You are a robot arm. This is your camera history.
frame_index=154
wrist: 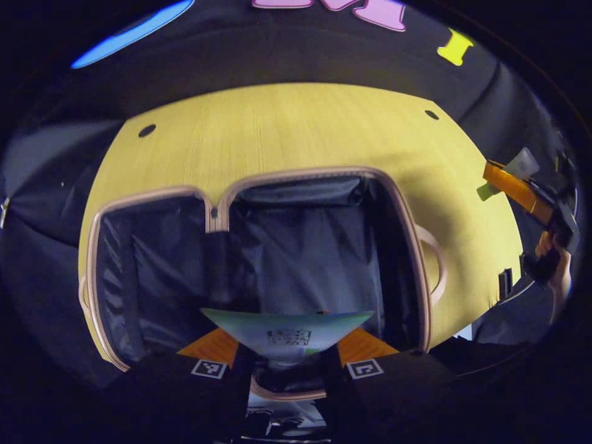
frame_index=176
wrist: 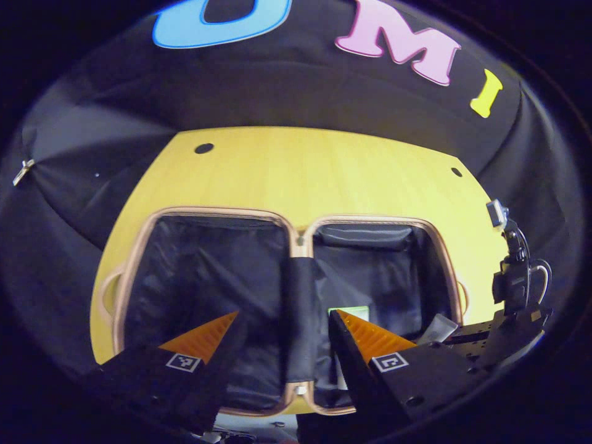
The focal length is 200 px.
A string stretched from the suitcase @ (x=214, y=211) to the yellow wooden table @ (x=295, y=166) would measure 25 cm.
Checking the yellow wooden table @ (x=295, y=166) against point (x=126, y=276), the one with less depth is point (x=126, y=276).
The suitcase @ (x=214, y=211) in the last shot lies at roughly 26 cm from the camera.
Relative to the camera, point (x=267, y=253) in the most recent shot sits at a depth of 26 cm.
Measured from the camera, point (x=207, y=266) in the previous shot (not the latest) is 20 cm away.
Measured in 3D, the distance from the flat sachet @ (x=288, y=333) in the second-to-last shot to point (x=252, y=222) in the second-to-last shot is 21 cm.
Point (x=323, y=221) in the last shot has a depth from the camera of 27 cm.
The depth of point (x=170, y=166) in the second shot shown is 42 cm.
